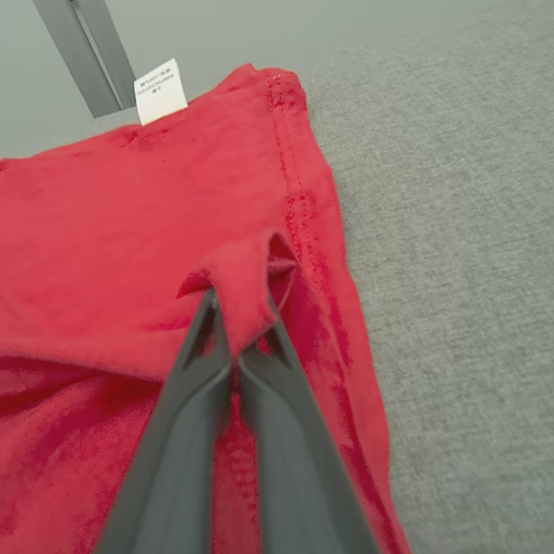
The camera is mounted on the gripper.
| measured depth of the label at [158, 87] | 23.7 cm |
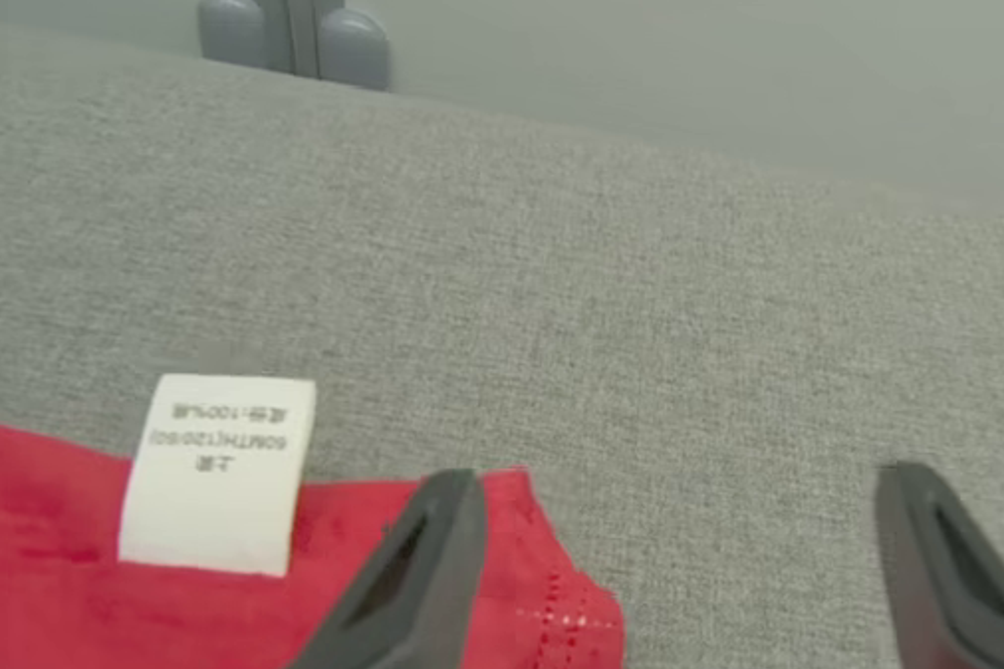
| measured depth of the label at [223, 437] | 15.6 cm |
